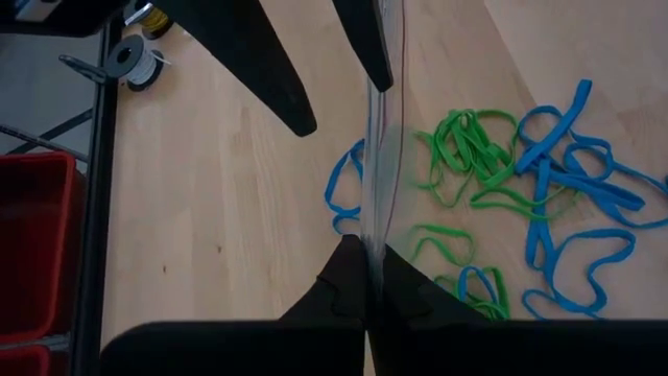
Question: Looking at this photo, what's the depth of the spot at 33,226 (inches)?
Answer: 43 inches

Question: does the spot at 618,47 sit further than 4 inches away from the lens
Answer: yes

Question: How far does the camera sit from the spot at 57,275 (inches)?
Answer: 37 inches

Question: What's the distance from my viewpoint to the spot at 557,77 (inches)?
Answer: 11 inches

